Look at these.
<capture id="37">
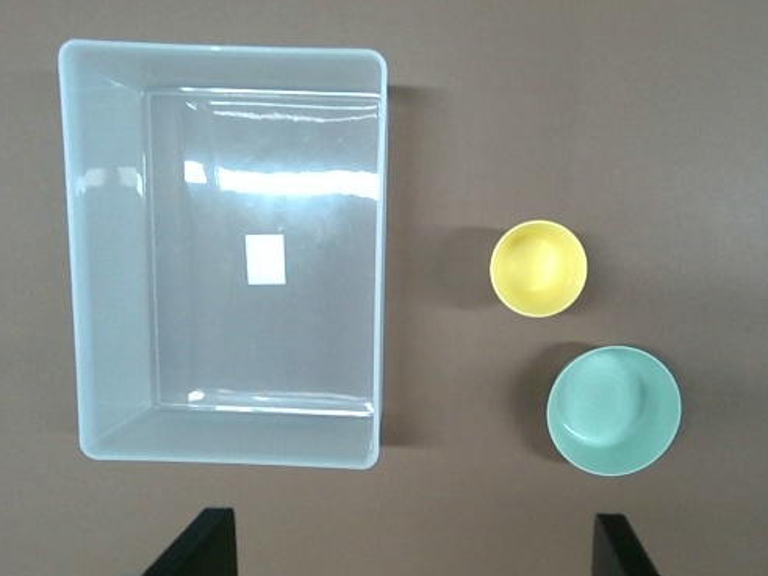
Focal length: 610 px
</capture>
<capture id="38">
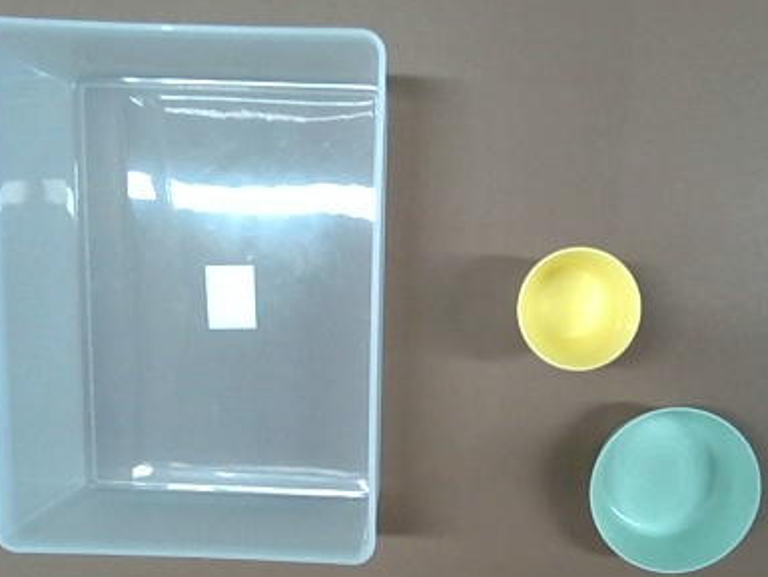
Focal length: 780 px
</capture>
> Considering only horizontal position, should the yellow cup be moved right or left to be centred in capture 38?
left
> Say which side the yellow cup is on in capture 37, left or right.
right
